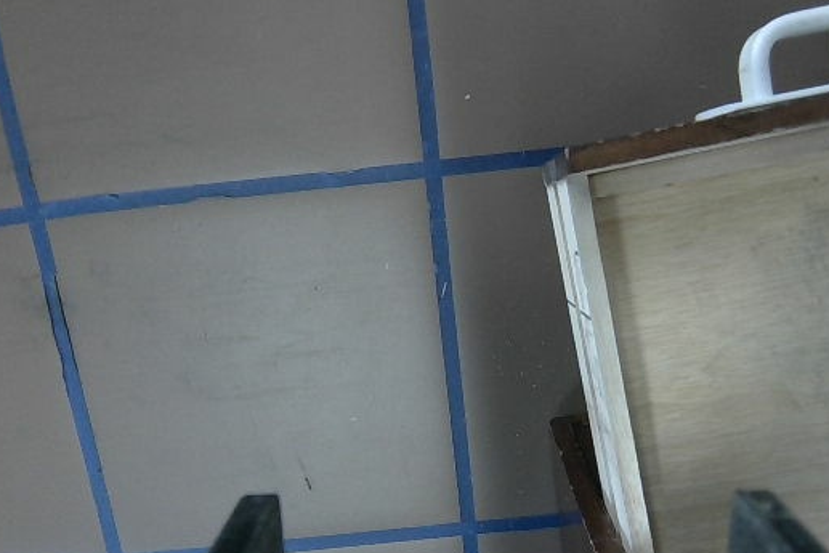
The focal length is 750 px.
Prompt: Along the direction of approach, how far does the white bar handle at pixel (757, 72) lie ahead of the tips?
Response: The axial distance from the jaws to the white bar handle at pixel (757, 72) is 0.159 m.

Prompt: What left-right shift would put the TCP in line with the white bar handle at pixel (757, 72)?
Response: For the fingers to line up with the white bar handle at pixel (757, 72), the hand should shift 0.104 m right.

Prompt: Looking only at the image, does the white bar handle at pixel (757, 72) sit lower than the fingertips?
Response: No.

